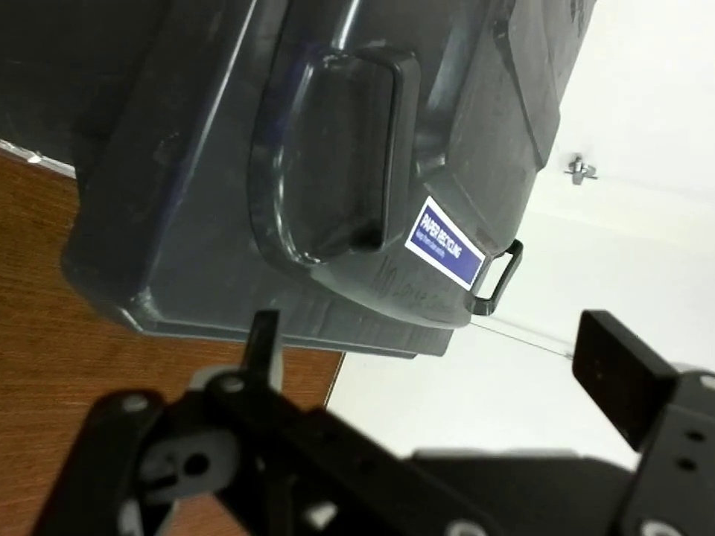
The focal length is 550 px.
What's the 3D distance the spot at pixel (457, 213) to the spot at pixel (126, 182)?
About 8.8 inches
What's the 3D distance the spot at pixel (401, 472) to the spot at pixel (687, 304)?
About 94.0 inches
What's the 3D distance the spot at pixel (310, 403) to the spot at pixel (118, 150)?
About 93.2 inches
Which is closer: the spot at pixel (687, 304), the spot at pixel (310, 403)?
The spot at pixel (687, 304)
